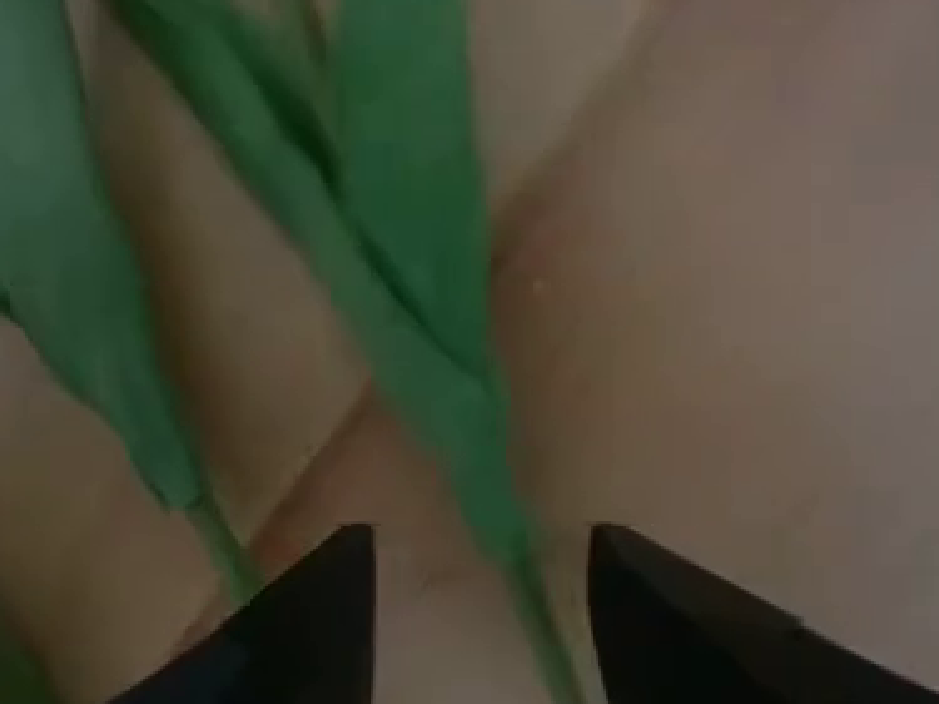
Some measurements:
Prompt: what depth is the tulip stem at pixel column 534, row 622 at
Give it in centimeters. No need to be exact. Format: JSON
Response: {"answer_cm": 12}

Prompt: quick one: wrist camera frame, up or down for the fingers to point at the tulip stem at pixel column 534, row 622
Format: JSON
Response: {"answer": "down"}

